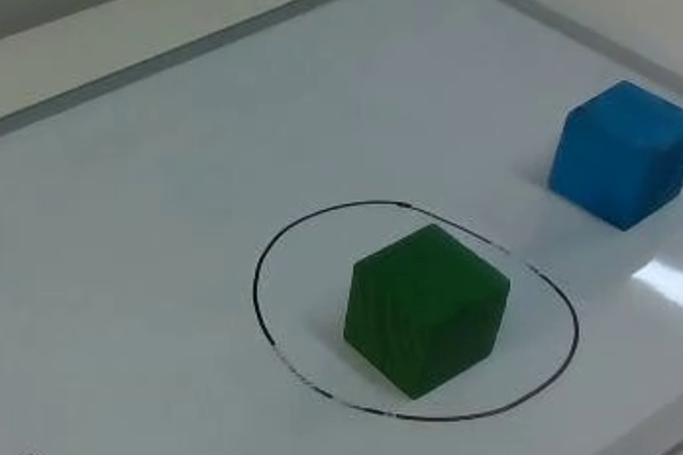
The blue cube @ 629,144 is roughly 7 cm across.
The depth of the blue cube @ 629,144 is 59 cm.
The green cube @ 424,297 is approximately 7 cm in width.
